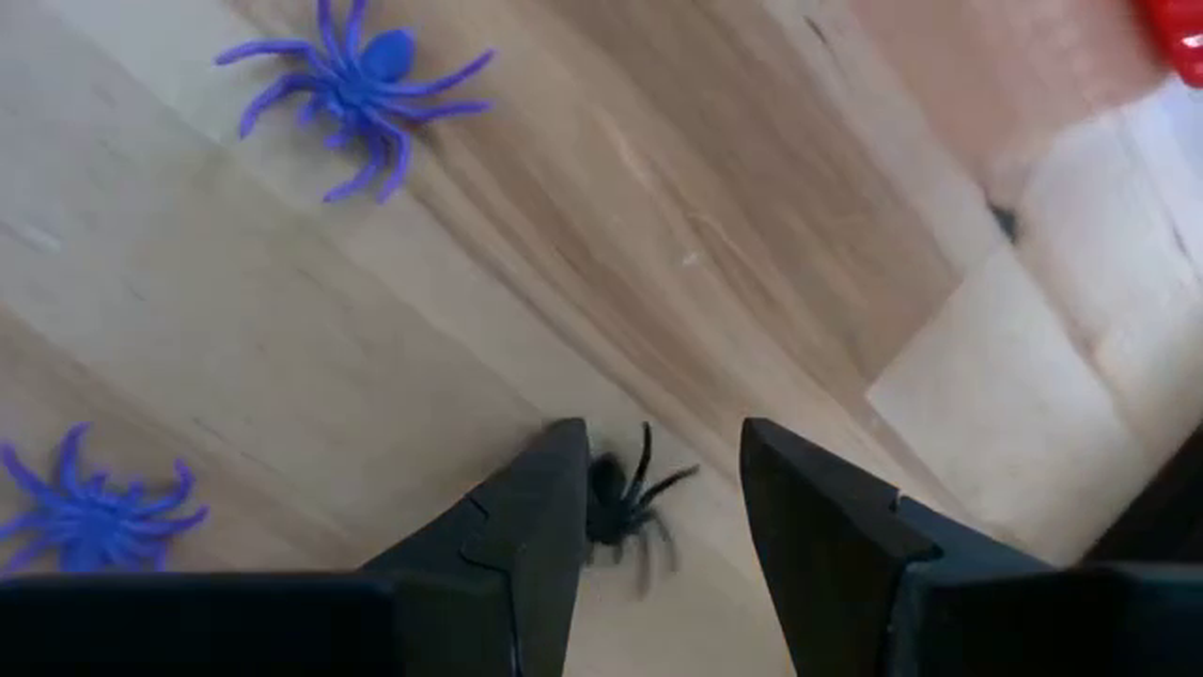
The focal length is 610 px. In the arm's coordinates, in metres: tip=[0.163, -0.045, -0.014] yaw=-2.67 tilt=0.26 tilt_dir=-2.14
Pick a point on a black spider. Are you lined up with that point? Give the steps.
Black spider: at (630, 499)
Where the gripper would land: (658, 428)
Gap right in the image ≈ -0.005 m
Gap up in the image ≈ -0.014 m
Image right, in the arm's axes = (cos(yaw), sin(yaw)) = (cos(-2.67), sin(-2.67)) = (-0.891, -0.454)
Image up, in the arm's axes = (-sin(yaw), cos(yaw)) = (0.454, -0.891)
Move = gap right × image right + gap up × image up = -0.005 × (-0.891, -0.454) + (-0.014) × (0.454, -0.891) = (-0.002, 0.015) m
Goal = tip + move = (0.163, -0.045) + (-0.002, 0.015) = (0.161, -0.030) m
Length of the move = √((-0.002)² + 0.015²) = 0.015 m
Lined up (within 0.02 m)? 0.015 < 0.02, so yes
